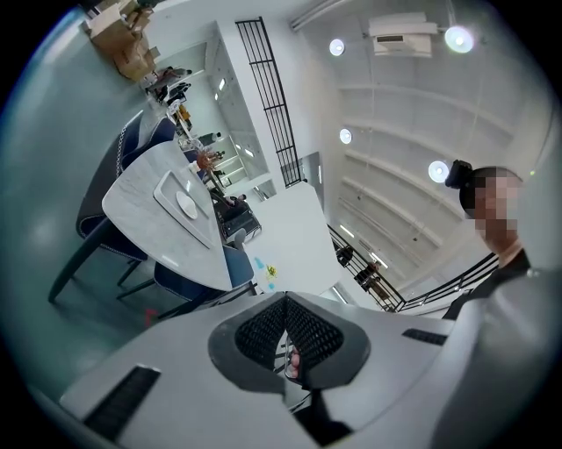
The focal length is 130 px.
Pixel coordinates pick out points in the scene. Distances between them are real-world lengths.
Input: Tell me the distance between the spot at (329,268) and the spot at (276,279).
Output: Approx. 169 centimeters.
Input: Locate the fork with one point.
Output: Not in the image.
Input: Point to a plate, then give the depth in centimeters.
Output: (185,204), 56 centimeters
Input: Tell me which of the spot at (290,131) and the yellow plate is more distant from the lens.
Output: Not found.
